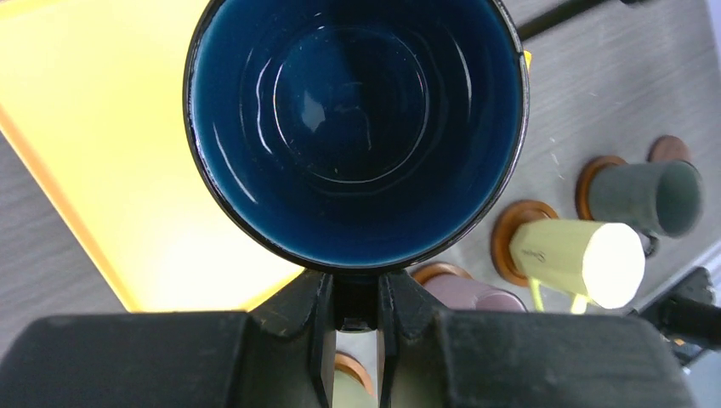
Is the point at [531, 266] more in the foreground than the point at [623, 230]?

no

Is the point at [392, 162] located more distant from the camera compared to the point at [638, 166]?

no

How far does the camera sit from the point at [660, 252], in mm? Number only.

562

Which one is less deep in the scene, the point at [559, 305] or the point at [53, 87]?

point at [53, 87]

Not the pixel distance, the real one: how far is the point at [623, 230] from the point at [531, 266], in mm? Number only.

95

